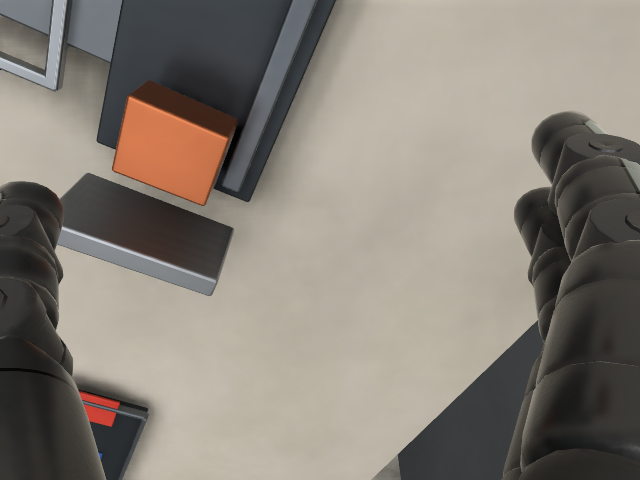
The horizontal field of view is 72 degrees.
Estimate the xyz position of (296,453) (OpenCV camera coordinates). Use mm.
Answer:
(-27, 242, 501)

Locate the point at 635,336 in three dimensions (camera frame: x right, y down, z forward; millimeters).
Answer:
(37, 11, 52)

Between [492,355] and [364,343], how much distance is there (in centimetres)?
11.9

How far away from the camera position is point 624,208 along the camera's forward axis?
0.08m

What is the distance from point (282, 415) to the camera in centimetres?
46.1

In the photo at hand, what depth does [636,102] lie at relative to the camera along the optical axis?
0.27 meters

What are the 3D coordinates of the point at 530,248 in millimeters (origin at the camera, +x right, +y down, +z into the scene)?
(58, 2, 122)

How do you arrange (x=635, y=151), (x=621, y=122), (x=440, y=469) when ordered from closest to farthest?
(x=635, y=151) < (x=621, y=122) < (x=440, y=469)

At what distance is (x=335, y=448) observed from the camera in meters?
0.49

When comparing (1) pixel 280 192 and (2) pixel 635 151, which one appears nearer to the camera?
(2) pixel 635 151

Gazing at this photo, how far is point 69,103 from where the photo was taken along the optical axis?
279 mm

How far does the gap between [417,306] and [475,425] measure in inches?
42.36

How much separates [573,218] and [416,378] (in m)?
0.37

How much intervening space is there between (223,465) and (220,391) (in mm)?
139

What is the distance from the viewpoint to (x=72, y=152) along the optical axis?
0.30 metres

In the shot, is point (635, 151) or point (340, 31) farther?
point (340, 31)

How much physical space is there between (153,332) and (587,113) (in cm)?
37.4

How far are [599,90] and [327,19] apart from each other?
0.17 metres

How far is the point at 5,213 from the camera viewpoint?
0.10 meters

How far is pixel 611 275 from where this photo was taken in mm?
63

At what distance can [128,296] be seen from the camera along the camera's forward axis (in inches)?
14.57

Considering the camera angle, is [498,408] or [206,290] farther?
[498,408]

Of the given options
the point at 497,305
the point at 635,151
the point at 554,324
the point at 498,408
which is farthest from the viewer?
the point at 498,408
